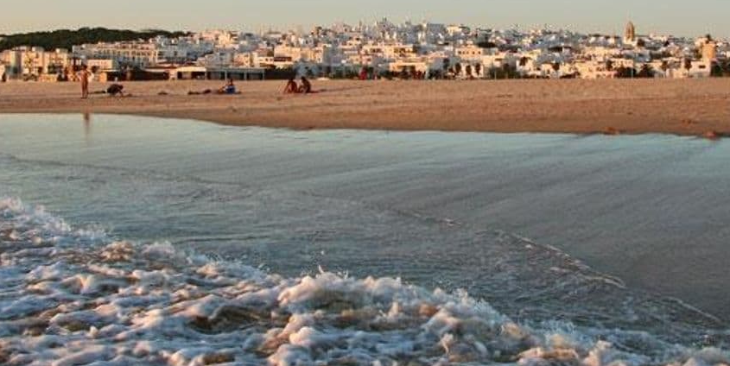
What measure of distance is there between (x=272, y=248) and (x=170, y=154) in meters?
8.27

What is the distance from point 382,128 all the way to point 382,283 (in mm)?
13948

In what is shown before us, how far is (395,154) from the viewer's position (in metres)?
13.7

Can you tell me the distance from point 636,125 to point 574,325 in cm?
1335

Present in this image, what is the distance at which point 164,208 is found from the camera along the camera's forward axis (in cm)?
898

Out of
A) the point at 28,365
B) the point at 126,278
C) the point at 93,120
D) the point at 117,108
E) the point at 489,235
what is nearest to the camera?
the point at 28,365

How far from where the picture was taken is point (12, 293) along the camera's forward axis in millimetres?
5763

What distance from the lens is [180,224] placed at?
811cm

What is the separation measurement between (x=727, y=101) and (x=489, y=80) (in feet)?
119

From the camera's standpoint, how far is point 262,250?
6887mm

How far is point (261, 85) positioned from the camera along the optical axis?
189 feet

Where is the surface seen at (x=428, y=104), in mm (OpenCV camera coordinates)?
(1848, -2258, 28783)

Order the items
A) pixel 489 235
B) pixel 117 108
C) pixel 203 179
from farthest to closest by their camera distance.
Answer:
pixel 117 108
pixel 203 179
pixel 489 235

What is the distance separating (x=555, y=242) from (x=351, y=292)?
2009 mm

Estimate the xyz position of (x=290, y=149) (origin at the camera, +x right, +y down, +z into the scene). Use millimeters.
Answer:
(-1115, -500, 15063)

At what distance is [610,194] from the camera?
9.00 m

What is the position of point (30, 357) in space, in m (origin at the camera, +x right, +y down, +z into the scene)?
(-1.49, 0.78, 4.49)

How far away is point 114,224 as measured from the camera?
26.8ft

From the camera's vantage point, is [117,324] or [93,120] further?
[93,120]

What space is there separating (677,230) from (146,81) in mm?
72206

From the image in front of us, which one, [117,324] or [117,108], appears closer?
[117,324]

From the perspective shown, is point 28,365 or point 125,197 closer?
point 28,365

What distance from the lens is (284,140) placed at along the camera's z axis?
56.1 feet
